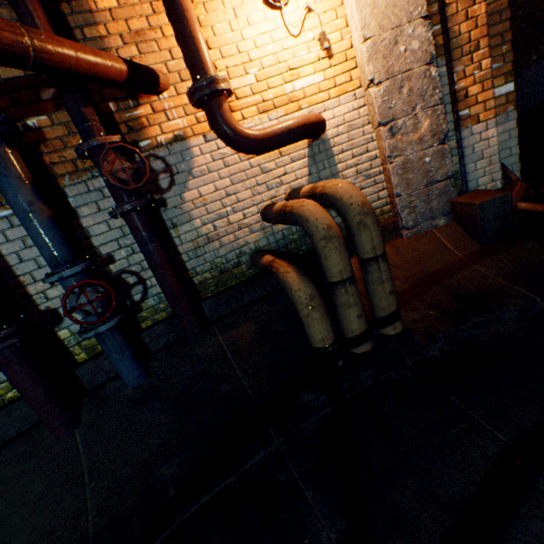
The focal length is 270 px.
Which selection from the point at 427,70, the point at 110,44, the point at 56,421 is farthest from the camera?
the point at 427,70

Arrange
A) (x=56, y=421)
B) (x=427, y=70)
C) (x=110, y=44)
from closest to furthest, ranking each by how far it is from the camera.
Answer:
(x=56, y=421)
(x=110, y=44)
(x=427, y=70)

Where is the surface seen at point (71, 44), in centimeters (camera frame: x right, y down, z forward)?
(-126, -143, 171)

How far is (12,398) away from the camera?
2.26 meters

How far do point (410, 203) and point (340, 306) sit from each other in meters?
1.76

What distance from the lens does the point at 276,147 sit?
8.33 ft

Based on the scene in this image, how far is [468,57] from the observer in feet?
8.87

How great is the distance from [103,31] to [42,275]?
2.12m

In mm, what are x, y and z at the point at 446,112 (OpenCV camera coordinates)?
(1903, -1736, 2963)

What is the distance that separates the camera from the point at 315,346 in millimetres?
2078

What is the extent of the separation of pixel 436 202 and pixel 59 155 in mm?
3730

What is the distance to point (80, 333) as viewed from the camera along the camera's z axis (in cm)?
220

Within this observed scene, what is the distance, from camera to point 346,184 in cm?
207

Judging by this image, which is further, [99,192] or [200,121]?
[200,121]

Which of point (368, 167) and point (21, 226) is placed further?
point (368, 167)

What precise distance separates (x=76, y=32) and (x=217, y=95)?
49.0 inches

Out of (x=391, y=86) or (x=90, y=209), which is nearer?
(x=90, y=209)

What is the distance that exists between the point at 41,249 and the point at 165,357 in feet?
4.42

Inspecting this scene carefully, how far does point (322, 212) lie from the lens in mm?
1978

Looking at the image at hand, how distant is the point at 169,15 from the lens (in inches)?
83.5

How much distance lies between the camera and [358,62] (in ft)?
9.12

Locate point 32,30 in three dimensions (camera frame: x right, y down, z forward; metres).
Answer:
(-1.35, -1.36, 1.53)

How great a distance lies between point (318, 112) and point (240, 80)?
2.78 ft
